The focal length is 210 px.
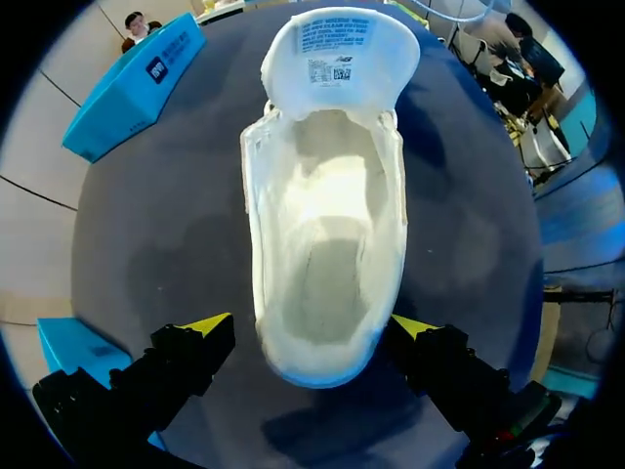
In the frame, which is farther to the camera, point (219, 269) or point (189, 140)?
point (189, 140)

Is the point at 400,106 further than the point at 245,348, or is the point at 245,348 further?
the point at 400,106

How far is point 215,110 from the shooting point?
24.4 cm

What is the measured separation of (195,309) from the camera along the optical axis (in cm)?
19.3

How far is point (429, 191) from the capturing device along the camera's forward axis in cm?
19.3

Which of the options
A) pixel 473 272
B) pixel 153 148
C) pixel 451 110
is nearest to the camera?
pixel 473 272

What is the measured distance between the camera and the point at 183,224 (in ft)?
0.698

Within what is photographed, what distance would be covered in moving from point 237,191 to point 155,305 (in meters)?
0.180

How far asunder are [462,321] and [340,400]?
152 mm

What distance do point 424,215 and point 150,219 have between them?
1.107 ft

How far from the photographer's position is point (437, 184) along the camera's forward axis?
193 mm

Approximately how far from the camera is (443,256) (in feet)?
0.588

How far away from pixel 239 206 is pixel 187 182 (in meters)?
0.091

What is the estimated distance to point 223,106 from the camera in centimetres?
24.4

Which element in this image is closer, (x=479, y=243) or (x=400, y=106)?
(x=479, y=243)

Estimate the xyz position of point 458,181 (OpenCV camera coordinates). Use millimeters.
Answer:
(174, -69, 191)

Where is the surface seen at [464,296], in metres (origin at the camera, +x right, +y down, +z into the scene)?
(0.163, 0.061, 0.169)

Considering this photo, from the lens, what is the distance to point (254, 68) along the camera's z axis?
25.8cm

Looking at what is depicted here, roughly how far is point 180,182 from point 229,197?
0.087 metres

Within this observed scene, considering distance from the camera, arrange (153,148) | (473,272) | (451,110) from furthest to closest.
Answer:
(153,148), (451,110), (473,272)

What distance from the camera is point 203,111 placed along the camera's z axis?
247 mm

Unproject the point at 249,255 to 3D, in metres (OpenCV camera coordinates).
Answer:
(-0.061, 0.016, 0.198)

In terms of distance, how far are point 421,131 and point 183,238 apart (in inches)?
12.54
